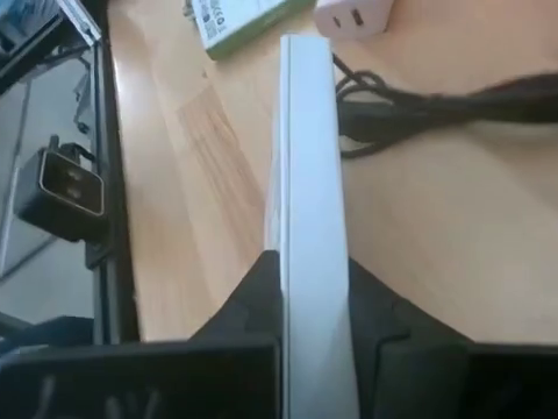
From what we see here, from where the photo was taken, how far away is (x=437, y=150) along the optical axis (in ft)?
0.52

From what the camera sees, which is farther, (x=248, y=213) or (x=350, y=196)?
(x=248, y=213)

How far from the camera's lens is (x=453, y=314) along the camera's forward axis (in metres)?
0.13

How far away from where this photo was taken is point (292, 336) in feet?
0.23

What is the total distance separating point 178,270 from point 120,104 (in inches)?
8.38

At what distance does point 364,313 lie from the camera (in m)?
0.07

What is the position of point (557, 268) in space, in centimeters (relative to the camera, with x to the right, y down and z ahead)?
(8.8, 1.9, 11.9)

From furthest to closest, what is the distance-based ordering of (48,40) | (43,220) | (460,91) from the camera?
(48,40)
(43,220)
(460,91)

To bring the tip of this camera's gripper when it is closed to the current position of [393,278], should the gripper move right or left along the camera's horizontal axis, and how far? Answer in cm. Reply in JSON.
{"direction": "right", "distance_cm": 3.3}

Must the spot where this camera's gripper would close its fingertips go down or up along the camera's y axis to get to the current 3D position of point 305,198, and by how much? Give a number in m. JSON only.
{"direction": "up", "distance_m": 0.021}

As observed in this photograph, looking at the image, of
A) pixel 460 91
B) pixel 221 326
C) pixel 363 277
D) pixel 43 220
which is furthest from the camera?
pixel 43 220

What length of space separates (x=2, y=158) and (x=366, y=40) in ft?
9.81

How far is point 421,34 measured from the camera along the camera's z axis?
0.643 ft

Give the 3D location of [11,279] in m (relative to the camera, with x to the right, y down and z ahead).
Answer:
(-1.207, 0.317, 1.686)

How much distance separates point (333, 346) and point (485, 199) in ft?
0.33

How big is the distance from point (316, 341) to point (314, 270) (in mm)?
15

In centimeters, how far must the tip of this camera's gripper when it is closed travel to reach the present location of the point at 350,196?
7.0

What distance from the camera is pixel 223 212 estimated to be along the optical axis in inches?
8.21

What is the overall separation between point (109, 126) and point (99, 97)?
0.200ft

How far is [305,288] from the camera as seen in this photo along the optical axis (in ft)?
0.25

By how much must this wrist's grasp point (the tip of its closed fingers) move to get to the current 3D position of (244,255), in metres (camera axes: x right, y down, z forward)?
(-0.027, 0.004, 0.077)

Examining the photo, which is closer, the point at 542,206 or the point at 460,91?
the point at 542,206

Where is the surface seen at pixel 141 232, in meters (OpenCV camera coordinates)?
(-0.087, 0.014, 0.239)

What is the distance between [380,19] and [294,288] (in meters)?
0.18

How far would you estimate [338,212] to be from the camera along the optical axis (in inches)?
3.39

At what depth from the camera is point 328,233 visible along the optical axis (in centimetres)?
8.4

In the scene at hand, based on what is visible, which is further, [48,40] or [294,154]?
[48,40]
